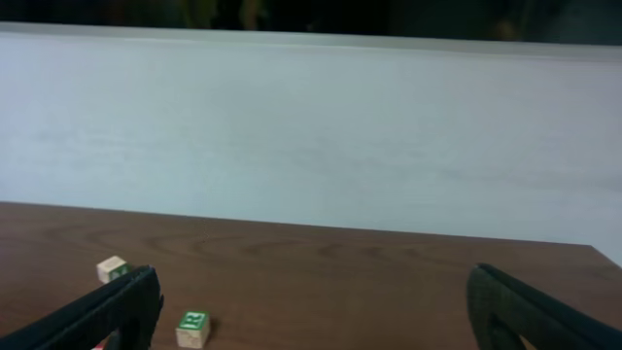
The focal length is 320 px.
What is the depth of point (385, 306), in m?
0.468
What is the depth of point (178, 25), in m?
0.601
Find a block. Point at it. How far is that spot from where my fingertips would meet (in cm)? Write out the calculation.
Where the fingertips would meet: at (307, 289), depth ≈ 9.5 cm
Block: at (192, 329), depth ≈ 38.0 cm
Ahead = object depth - fingertip depth = 38.0 - 9.5 = 28.5 cm
Right of the fingertips ≈ -13.9 cm
Down from the fingertips ≈ 15.3 cm
Total distance = √(ahead² + right² + down²) = √(28.5² + (-13.9)² + 15.3²) = 35.2 cm
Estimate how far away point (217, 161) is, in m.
0.667
